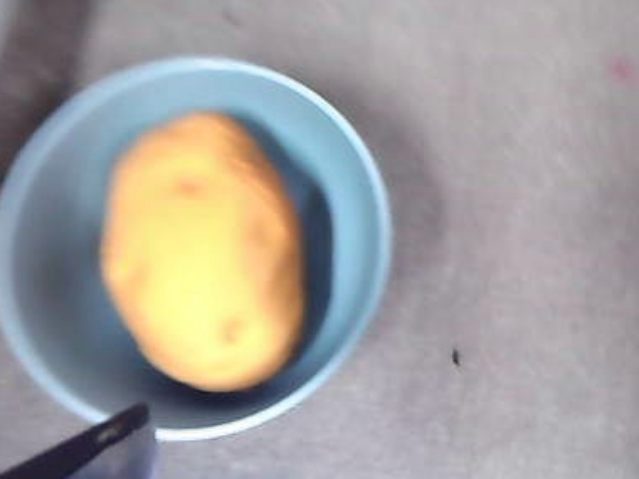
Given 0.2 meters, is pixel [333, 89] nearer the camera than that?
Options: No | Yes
No
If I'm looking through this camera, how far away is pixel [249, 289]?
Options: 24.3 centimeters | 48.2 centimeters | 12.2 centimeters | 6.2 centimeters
24.3 centimeters
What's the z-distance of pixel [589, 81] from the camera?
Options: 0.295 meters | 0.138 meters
0.295 meters
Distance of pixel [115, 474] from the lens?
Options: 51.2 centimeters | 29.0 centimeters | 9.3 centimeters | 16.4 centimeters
9.3 centimeters
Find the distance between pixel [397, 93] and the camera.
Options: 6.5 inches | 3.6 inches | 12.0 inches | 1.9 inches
12.0 inches
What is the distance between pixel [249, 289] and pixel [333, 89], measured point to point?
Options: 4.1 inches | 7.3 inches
4.1 inches
